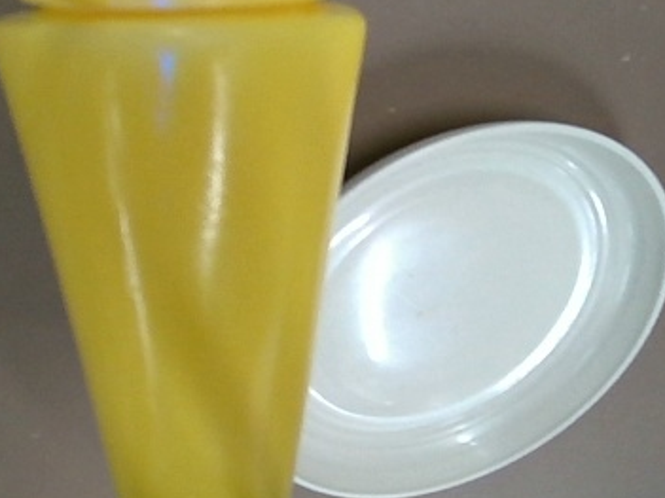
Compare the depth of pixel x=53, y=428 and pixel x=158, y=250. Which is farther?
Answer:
pixel x=53, y=428
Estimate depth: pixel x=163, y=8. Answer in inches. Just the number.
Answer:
3.4
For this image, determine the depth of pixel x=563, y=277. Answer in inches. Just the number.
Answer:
13.5
